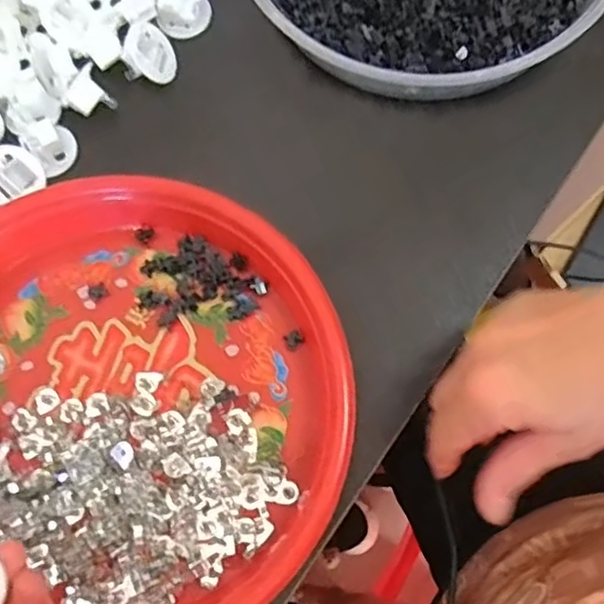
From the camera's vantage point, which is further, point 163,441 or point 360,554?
point 360,554

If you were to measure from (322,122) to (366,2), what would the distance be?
75 mm

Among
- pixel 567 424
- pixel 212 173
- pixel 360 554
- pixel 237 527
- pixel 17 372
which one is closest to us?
pixel 567 424

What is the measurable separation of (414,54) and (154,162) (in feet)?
0.539

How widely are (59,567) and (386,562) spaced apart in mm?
646

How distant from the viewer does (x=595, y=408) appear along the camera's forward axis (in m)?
0.239

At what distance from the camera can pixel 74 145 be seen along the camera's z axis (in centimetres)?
38.3

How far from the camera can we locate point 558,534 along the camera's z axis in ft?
1.259

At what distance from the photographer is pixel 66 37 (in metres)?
0.387

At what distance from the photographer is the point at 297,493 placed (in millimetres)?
310

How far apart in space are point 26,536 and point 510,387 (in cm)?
24.9

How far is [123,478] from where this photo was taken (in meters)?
0.316

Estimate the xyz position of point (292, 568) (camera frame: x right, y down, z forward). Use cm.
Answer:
(-0.4, 13.0, 28.6)

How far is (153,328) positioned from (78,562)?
12.7cm

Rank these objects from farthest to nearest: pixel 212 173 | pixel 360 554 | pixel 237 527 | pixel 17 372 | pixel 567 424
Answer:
pixel 360 554, pixel 212 173, pixel 17 372, pixel 237 527, pixel 567 424

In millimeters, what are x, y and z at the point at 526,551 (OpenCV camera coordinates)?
(149, 167, 384)

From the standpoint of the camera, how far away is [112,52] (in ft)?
1.273

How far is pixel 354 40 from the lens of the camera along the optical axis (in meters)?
0.376

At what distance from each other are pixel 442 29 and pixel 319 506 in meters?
0.278

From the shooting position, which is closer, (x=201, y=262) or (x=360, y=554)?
(x=201, y=262)

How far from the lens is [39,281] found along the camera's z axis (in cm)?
35.7

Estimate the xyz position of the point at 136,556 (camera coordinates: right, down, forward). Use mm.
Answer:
(-82, 130, 303)

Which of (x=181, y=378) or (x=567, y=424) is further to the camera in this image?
(x=181, y=378)
